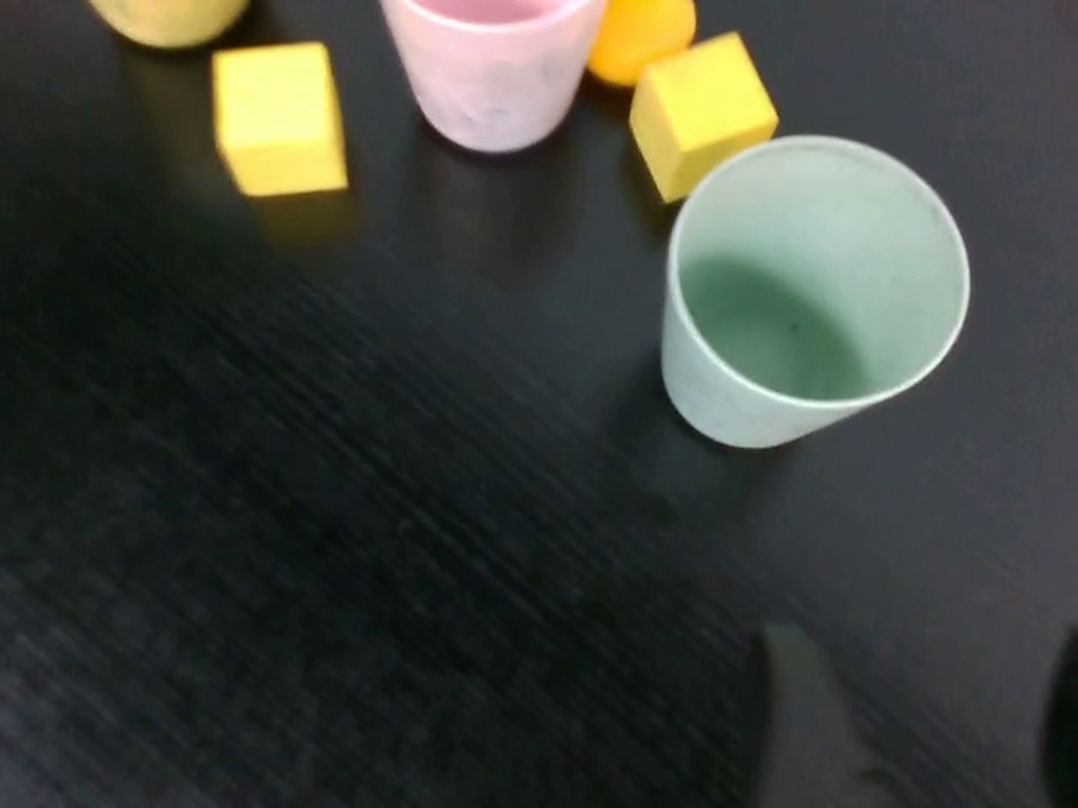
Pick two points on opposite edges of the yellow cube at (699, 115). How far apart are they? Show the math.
True size ≈ 5.1 cm
Edge pixels: (637, 144), (763, 87)
Size in the image = √((763 − 637)² + (144 − 87)²) = 138 px
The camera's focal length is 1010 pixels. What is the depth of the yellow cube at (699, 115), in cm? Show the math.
Depth = focal length × true size ÷ size in the image = 1010 × 5.1 ÷ 138 = 37.3 cm
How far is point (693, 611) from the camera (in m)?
0.344
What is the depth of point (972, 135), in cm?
41.3
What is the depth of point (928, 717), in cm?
33.8
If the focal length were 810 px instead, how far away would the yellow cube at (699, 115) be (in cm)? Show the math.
Depth = focal length × true size ÷ size in the image = 810 × 5.1 ÷ 138 = 29.9 cm
